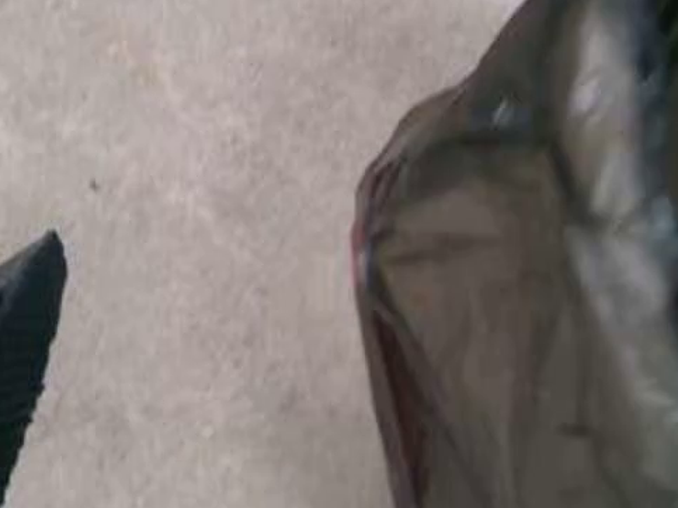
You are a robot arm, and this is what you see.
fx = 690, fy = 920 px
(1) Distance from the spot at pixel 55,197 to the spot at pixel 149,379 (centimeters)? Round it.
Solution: It's about 9 cm.
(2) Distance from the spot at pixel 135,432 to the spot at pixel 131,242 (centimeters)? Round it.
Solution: It's about 7 cm.
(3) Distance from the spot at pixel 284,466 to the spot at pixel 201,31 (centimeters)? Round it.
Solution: It's about 18 cm.
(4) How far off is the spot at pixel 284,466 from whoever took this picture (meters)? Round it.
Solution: 0.30 m.
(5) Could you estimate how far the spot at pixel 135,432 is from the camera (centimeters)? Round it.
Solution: Close to 30 cm.
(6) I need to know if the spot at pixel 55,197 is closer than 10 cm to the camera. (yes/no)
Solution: no
